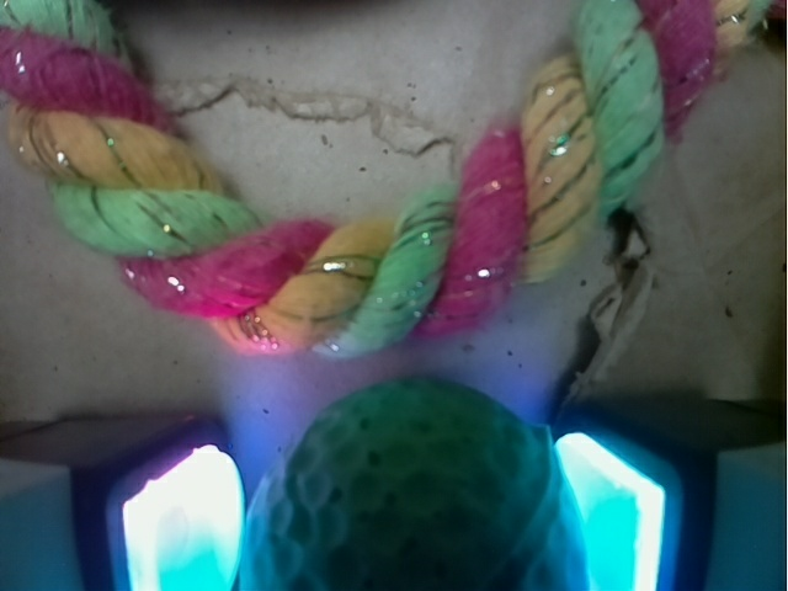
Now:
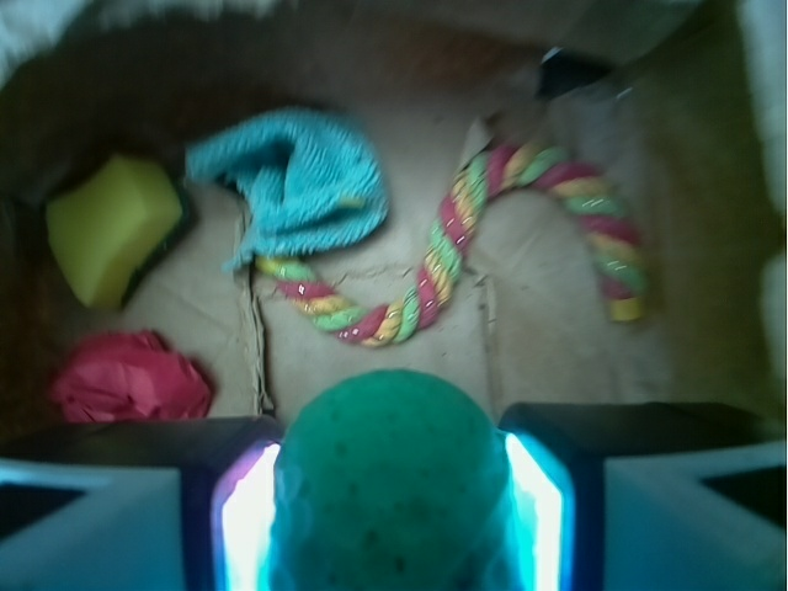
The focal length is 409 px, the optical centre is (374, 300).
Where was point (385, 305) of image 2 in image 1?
[325, 227]
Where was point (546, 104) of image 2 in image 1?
out of view
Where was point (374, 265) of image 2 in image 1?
[338, 87]
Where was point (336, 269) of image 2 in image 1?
[208, 60]
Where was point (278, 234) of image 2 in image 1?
out of view
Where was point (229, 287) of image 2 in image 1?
out of view
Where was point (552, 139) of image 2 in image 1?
out of view
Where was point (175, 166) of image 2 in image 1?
out of view
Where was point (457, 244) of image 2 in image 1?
[670, 85]
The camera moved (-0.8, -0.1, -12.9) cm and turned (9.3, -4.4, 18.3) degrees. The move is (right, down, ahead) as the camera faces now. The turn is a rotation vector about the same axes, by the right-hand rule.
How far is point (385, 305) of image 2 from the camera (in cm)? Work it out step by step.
Match in image 1: (325, 227)
Lens distortion: small
Without the rotation = (325, 227) rotated by (-9.3, 4.4, -18.3) degrees = (347, 307)
Shift in x = 347 - 385 = -38 px
Pixels from centre = 347 - 374 = -27 px
Depth = (focal length * move right - pixels from centre * move ahead) / shift = (409 * (-0.8) - (-27) * (-12.9)) / (-38) = (-327.2 - 348.3) / (-38) = -675.5 / (-38) = 17.8 cm
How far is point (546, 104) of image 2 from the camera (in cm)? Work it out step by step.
Match in image 1: out of view, so can't triangulate
Depth ≈ 17.9 cm
